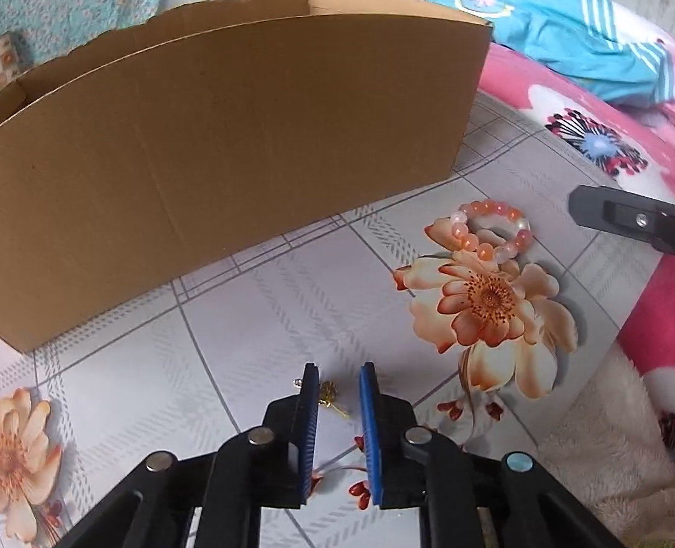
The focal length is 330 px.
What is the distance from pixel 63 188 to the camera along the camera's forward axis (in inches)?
3.36

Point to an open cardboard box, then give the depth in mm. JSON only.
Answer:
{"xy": [208, 166], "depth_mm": 119}

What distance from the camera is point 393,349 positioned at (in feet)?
0.46

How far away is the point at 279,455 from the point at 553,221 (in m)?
0.22

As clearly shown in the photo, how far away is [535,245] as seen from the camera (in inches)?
7.13

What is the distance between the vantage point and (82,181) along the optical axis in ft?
0.29

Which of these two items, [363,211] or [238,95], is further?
[363,211]

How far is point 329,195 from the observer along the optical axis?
0.17 m

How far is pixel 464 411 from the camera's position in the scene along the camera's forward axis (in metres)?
0.12

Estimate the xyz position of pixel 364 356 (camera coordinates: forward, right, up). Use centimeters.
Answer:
(13.7, 1.1, -3.5)

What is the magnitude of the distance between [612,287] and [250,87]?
0.23m

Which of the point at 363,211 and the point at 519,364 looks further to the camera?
the point at 363,211

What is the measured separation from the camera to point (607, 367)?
0.15m

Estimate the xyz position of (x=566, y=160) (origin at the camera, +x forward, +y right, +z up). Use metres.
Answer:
(0.218, 0.191, 0.099)

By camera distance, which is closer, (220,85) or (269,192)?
(220,85)

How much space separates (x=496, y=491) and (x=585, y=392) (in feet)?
0.37

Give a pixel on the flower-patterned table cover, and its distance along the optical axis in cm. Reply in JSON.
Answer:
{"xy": [241, 328], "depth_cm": 14.2}

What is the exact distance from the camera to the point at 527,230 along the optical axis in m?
0.18

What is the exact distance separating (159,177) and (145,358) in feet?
0.26
